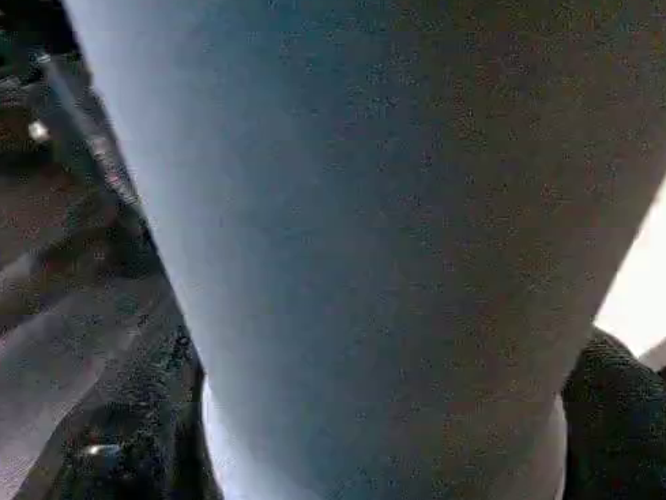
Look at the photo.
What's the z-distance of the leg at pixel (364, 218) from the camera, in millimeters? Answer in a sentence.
In this image, the depth of the leg at pixel (364, 218) is roughly 41 mm.

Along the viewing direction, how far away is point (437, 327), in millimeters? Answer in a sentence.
The estimated depth of point (437, 327) from the camera is 47 mm.

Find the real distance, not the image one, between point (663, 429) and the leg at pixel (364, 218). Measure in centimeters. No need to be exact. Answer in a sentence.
Measured point to point, point (663, 429) and the leg at pixel (364, 218) are 5 cm apart.

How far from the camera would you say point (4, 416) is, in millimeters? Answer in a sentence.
Along the camera's viewing axis, point (4, 416) is 133 mm out.

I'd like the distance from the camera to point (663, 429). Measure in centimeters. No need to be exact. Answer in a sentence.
Looking through the camera, point (663, 429) is about 7 cm away.

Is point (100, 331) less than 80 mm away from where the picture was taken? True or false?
False

